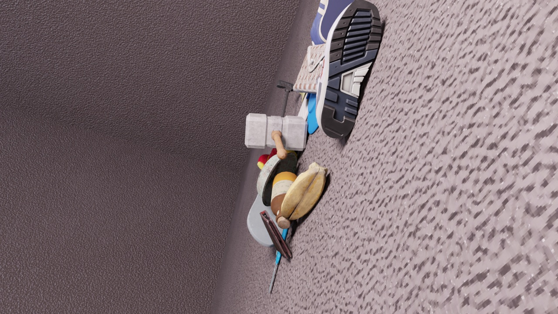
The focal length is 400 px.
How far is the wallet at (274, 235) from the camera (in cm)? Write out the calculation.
Opposite edges: (261, 211), (289, 259)
Real size ≈ 12.7 cm
Size in the image = √((289 − 261)² + (259 − 211)²) = 56 px
Distance = focal length × real size / size in the image = 400 × 12.7 / 56 = 90.7 cm
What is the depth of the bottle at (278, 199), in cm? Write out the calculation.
Opposite edges: (287, 171), (279, 228)
Real size ≈ 13.5 cm
Size in the image = √((287 − 279)² + (228 − 171)²) = 58 px
Distance = focal length × real size / size in the image = 400 × 13.5 / 58 = 93.1 cm
